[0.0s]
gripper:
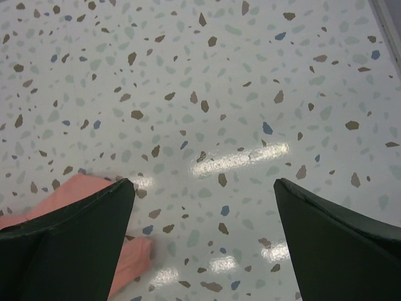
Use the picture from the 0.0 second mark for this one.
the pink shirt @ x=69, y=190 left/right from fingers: 19.7 cm to the left.
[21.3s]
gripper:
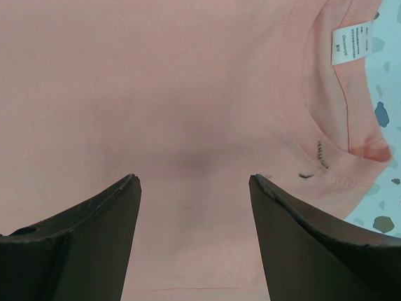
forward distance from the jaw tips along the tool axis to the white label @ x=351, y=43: 11.3 cm.
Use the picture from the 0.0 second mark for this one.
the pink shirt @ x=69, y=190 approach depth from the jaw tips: 10.5 cm.
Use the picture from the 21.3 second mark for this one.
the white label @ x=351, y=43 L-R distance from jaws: 11.9 cm to the right.
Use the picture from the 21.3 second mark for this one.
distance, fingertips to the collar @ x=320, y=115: 13.2 cm.
